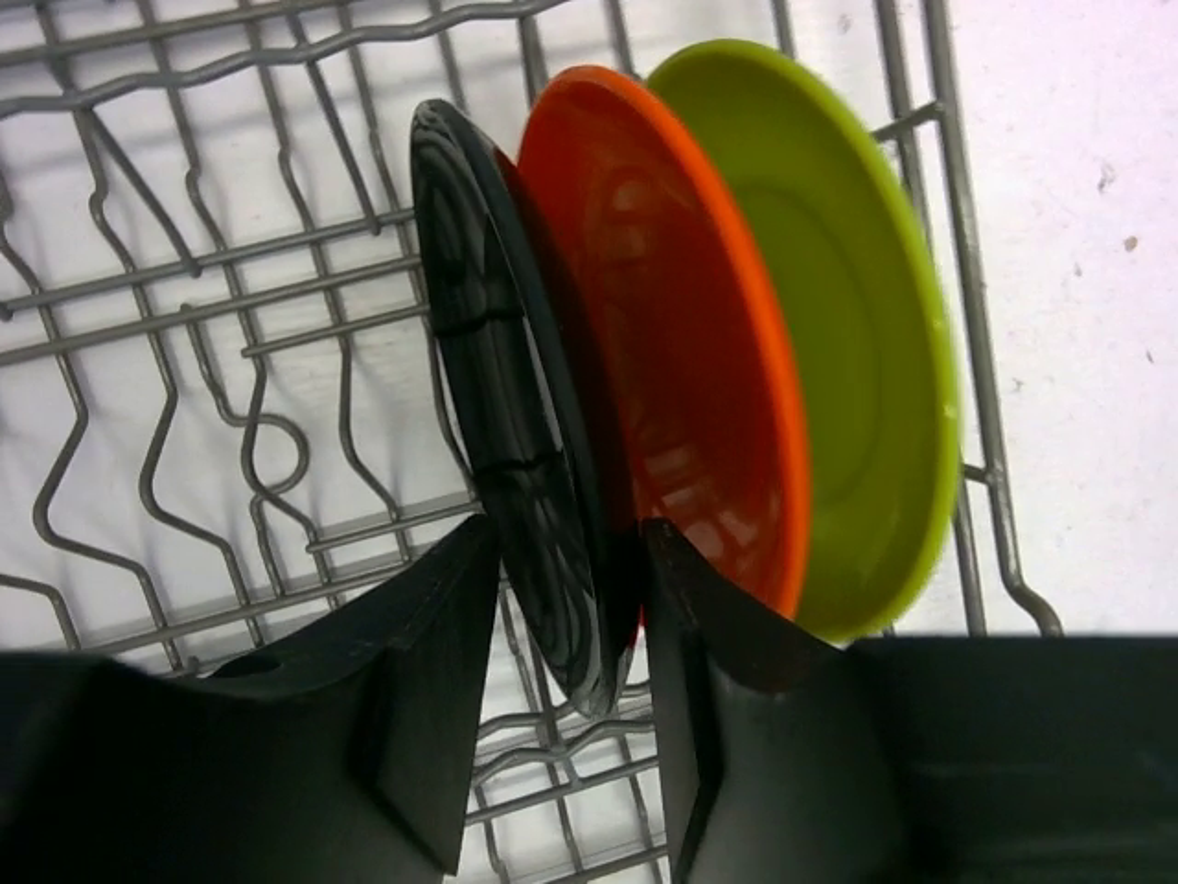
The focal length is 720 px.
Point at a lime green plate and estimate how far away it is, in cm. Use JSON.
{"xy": [829, 210], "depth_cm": 13.4}
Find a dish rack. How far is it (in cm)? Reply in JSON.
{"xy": [230, 452], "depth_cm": 24.1}
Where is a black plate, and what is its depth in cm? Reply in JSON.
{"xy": [518, 406], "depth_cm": 15.4}
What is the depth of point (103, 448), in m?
0.235
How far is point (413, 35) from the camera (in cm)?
22.6
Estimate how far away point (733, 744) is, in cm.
5.4
